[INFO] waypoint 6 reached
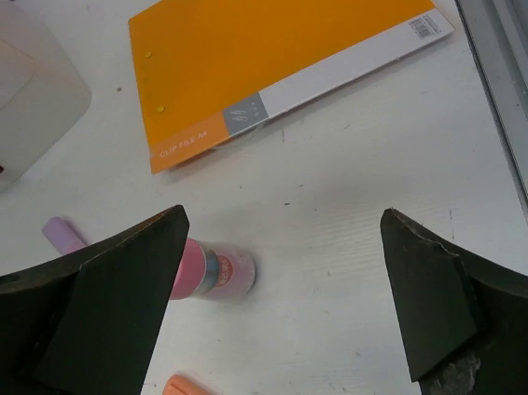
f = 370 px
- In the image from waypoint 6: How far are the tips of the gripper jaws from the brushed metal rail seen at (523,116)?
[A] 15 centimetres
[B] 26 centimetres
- [B]
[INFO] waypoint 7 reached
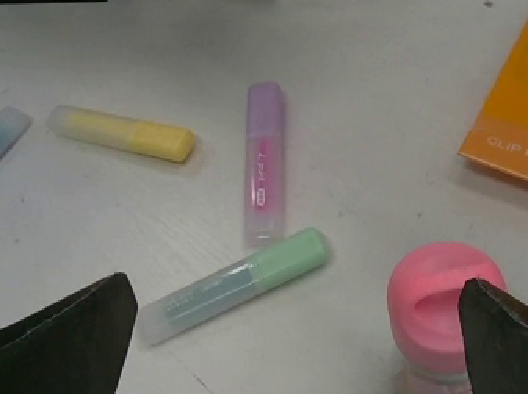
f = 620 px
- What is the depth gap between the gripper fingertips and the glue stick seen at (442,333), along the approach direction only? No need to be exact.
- 2 centimetres
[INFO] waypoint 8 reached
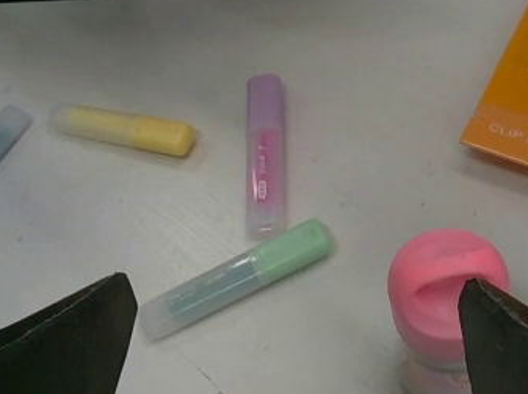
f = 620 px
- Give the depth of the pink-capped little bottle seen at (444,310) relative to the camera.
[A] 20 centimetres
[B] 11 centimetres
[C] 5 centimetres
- [A]
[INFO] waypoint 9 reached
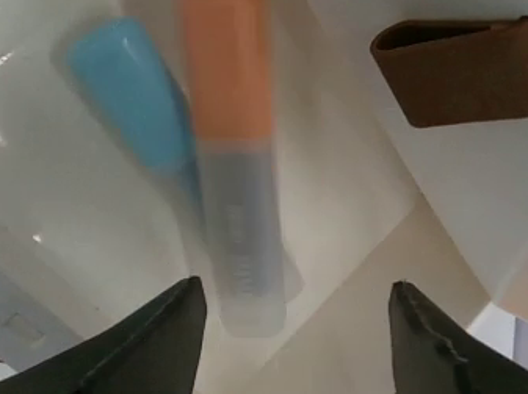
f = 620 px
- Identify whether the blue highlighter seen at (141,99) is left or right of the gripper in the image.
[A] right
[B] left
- [B]
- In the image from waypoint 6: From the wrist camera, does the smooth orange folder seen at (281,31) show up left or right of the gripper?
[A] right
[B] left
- [B]
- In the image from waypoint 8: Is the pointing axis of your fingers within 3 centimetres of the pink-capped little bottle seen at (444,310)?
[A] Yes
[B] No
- [B]
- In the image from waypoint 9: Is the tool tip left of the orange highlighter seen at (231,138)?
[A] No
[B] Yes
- [A]
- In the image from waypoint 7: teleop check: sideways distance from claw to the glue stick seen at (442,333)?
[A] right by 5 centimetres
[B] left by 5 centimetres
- [A]
